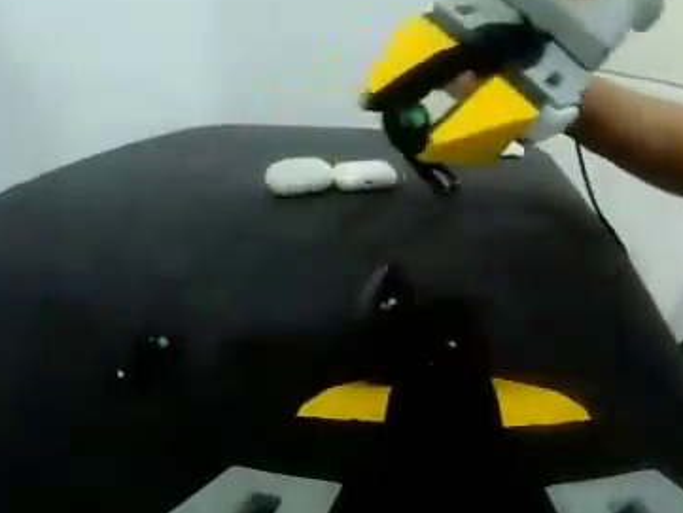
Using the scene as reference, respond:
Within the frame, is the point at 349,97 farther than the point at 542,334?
Yes

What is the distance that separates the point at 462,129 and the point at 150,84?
717 mm

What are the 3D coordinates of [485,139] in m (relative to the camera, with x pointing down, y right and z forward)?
(-0.038, 0.046, 0.119)

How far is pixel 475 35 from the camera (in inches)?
6.04

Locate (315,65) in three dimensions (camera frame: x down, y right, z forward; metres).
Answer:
(-0.359, -0.065, 0.710)

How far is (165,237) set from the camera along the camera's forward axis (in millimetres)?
272

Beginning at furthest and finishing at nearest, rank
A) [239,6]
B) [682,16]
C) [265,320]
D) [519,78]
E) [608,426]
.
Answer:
[239,6], [682,16], [265,320], [519,78], [608,426]

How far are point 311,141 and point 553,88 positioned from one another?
476mm

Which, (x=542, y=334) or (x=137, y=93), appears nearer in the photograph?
(x=542, y=334)

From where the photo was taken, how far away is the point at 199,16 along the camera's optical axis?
0.700 metres

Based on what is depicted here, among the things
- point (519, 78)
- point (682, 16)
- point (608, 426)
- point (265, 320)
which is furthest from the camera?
point (682, 16)

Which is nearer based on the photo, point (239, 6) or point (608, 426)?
point (608, 426)

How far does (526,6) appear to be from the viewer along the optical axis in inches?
6.51

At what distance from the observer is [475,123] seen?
0.376 feet

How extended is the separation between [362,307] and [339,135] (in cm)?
50.0

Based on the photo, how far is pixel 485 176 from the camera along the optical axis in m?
0.398

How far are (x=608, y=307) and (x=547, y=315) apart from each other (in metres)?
0.037

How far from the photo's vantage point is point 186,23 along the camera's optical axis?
67.4cm

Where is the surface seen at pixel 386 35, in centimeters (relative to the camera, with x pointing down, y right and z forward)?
(-39.4, 6.6, 64.0)

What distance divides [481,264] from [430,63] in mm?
134

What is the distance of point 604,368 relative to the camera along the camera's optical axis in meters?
0.136

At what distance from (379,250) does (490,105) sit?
0.139 metres

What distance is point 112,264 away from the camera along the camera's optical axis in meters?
0.233
